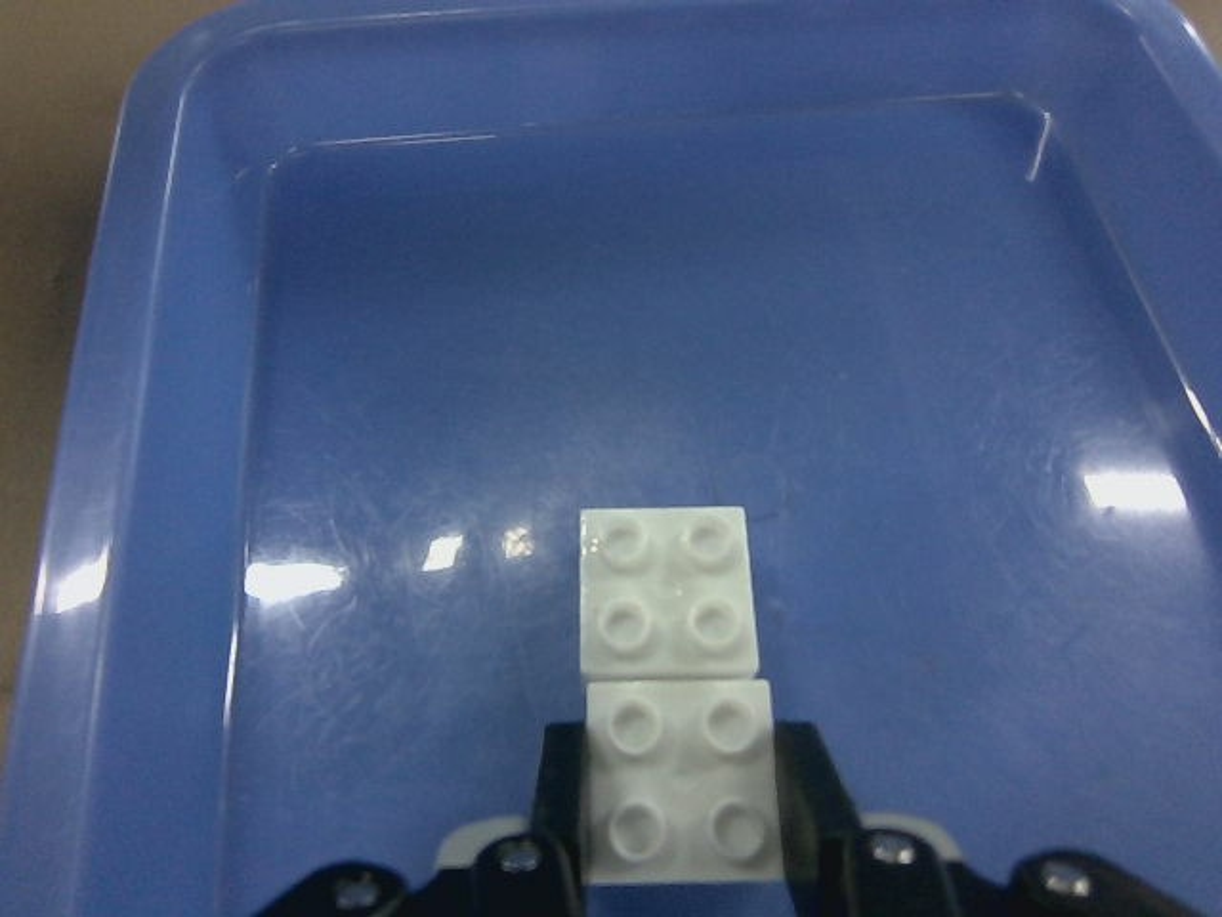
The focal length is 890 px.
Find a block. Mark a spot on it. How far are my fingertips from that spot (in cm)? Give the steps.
Where the fingertips would meet: at (680, 778), depth ≈ 16.0 cm
Block: at (669, 610), depth ≈ 16.2 cm
Ahead = object depth - fingertip depth = 16.2 - 16.0 = 0.2 cm
Right of the fingertips ≈ -0.2 cm
Down from the fingertips ≈ -3.0 cm
Total distance = sqrt(ahead^2 + right^2 + down^2) = sqrt(0.2^2 + (-0.2)^2 + (-3.0)^2) = 3.0 cm
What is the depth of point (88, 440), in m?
0.165
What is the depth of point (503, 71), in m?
0.235
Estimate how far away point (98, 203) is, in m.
0.233
